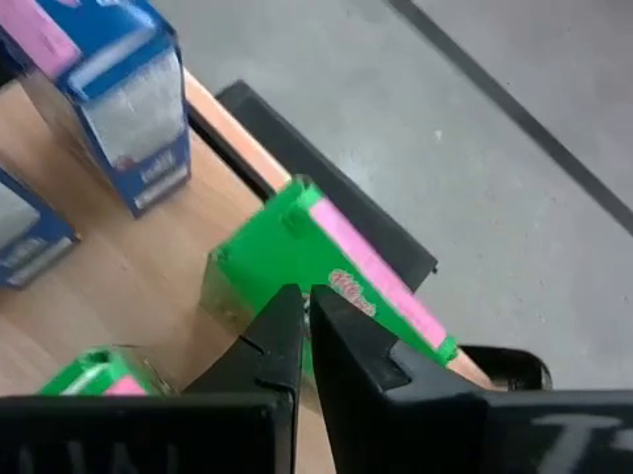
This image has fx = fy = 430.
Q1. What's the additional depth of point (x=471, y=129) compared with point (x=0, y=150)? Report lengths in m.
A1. about 1.16m

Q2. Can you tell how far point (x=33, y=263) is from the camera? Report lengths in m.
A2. about 0.19m

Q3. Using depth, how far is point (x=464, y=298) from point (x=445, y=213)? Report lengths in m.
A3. about 0.25m

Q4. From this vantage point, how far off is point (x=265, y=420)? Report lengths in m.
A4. about 0.03m

